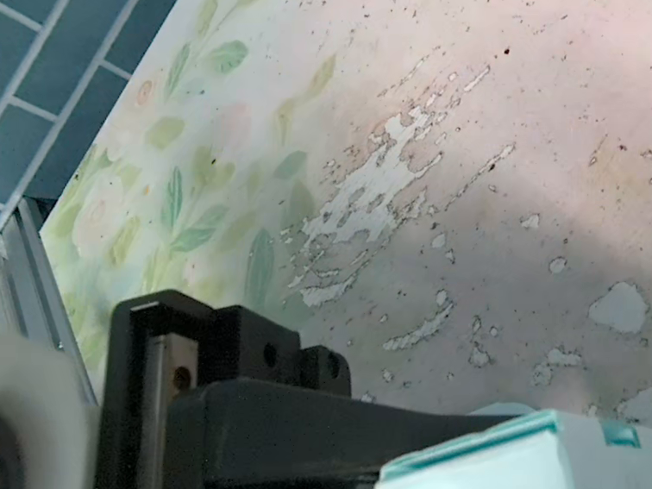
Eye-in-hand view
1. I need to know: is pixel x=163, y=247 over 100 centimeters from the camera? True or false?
False
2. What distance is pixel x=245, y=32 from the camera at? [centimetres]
I'd say 46.5 centimeters.
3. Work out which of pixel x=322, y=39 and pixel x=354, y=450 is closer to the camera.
The closer one is pixel x=354, y=450.
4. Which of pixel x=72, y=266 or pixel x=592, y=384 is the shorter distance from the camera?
That would be pixel x=592, y=384.
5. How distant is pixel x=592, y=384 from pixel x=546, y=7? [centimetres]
Roughly 16.7 centimeters in a straight line.
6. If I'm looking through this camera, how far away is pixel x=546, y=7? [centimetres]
It's 25.9 centimeters away.
